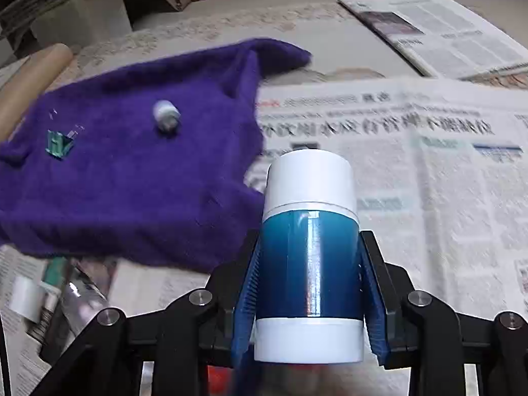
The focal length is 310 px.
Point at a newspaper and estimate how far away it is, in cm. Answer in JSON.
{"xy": [445, 40], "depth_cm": 34.5}
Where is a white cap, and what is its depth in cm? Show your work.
Location: (308, 179)
Opposite edges: (266, 184), (353, 185)
Size in pixels = sqrt((353 - 266)**2 + (185 - 184)**2) = 87 px
Physical size ~ 3.0 cm
Distance = focal length * physical size / size in pixels = 310 * 3.0 / 87 = 10.7 cm
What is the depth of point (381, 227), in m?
0.193
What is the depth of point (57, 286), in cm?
17.3
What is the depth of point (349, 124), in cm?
25.7
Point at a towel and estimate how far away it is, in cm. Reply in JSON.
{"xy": [145, 195], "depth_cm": 22.2}
